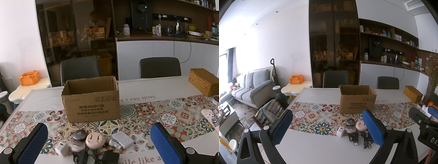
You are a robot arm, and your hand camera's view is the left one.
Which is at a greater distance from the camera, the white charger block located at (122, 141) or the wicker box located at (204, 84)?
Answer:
The wicker box.
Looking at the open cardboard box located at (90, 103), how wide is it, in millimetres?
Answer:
Approx. 228 millimetres.
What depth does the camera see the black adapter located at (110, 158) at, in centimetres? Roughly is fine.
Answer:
Approx. 36 centimetres.
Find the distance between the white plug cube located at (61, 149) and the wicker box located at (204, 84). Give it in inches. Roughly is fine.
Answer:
Approx. 33 inches.
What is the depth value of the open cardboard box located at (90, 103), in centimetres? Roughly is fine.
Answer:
Approx. 51 centimetres.
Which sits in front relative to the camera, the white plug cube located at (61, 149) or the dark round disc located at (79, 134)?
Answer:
The white plug cube.
